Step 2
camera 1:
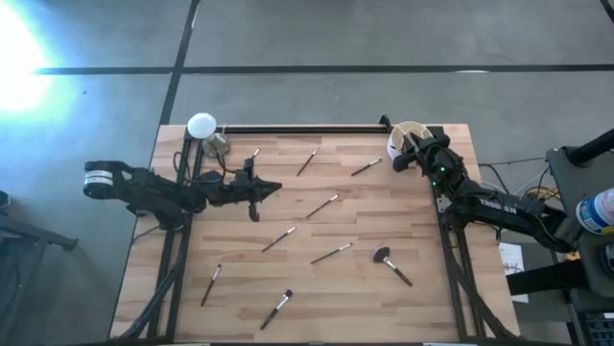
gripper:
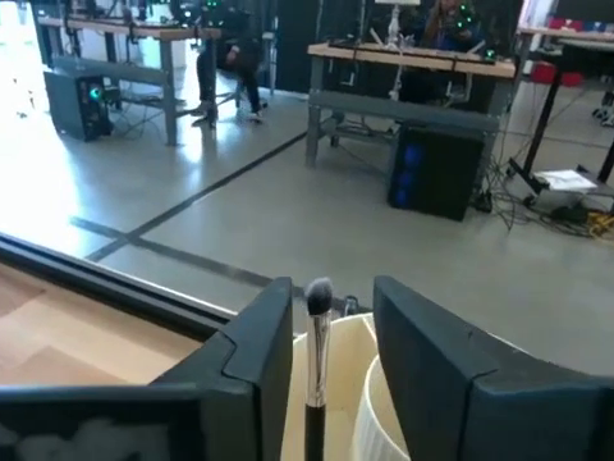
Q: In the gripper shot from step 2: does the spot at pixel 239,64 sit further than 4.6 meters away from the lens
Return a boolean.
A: false
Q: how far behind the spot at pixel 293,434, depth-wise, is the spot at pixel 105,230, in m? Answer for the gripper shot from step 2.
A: My estimate is 1.81 meters.
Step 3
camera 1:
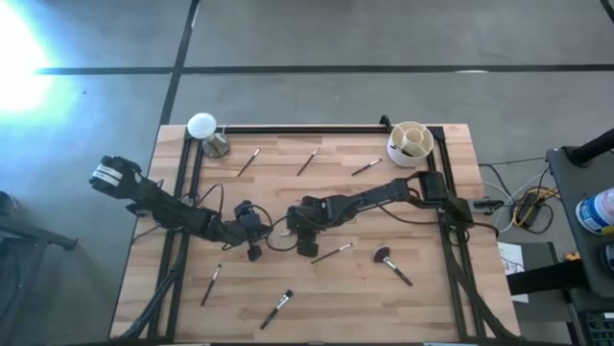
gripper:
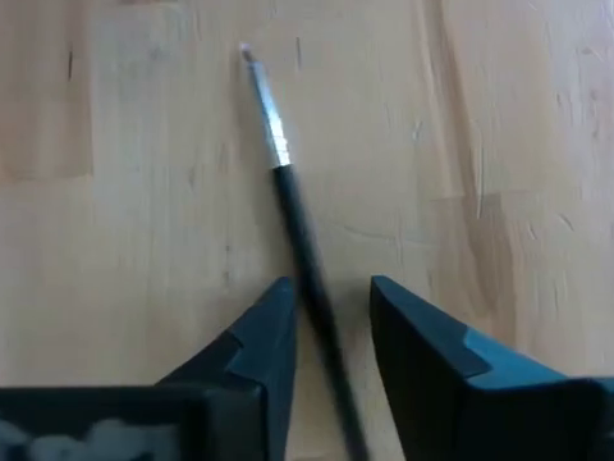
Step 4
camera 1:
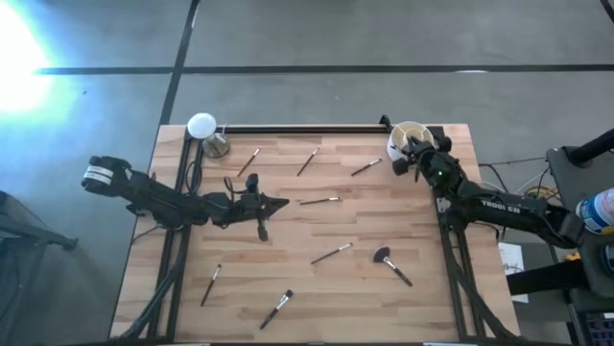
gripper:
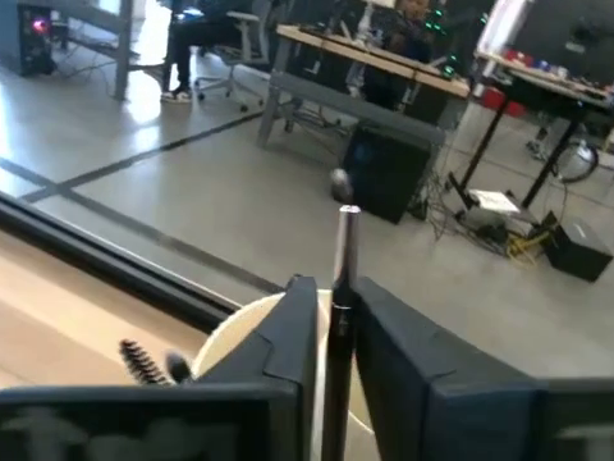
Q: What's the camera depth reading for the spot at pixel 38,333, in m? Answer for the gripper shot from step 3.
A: Around 0.10 meters.
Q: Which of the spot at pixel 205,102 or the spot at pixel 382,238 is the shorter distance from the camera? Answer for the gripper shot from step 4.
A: The spot at pixel 382,238.
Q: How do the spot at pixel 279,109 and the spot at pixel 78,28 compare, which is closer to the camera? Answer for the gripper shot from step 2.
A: The spot at pixel 78,28 is nearer the lens.
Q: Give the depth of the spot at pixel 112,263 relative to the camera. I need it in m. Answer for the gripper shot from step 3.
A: The camera is 0.10 meters from the spot at pixel 112,263.
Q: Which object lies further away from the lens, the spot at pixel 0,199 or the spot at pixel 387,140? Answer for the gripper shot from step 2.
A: Looks like the spot at pixel 387,140.
